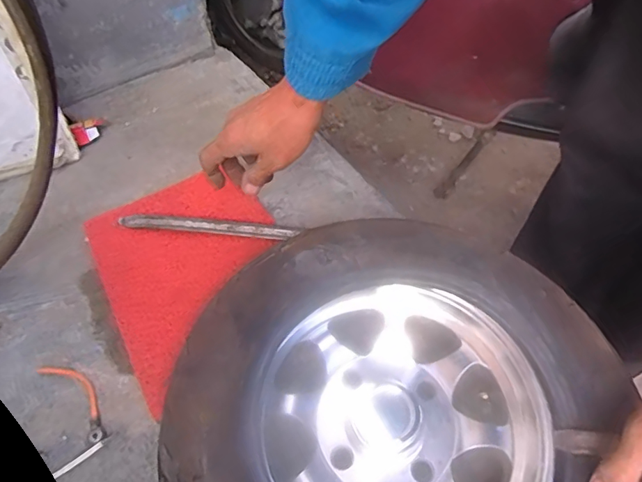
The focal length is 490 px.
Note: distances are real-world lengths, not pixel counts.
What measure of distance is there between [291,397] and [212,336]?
0.099 m

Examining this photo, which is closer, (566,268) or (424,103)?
(566,268)

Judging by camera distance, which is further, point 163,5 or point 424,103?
point 424,103

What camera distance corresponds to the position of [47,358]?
0.534 meters

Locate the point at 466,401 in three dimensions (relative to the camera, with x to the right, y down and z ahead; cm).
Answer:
(13.5, 14.8, 45.2)

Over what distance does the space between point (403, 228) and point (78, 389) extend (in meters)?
0.378

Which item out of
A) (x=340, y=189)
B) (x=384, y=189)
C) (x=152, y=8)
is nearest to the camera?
(x=340, y=189)

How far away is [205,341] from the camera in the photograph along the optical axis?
0.415 metres

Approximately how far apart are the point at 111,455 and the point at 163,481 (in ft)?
0.446

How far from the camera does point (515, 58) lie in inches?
36.86

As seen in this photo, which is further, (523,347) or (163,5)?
(163,5)

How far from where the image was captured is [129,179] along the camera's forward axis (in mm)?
684

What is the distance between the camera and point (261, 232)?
1.972 ft

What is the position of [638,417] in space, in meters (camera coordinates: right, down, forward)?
(0.237, 0.132, 0.365)

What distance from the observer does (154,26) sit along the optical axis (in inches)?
30.23

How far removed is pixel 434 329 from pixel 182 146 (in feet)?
1.503

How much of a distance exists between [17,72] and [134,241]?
0.247 m

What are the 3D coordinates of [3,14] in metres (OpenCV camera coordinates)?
(-0.360, -0.257, 0.556)

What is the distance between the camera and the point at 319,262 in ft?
1.523

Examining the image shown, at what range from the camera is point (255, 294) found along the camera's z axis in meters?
0.438

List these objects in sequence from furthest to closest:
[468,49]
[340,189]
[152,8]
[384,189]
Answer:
[384,189]
[468,49]
[152,8]
[340,189]

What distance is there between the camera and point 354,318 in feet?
1.633

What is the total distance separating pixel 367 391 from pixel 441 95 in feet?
2.111
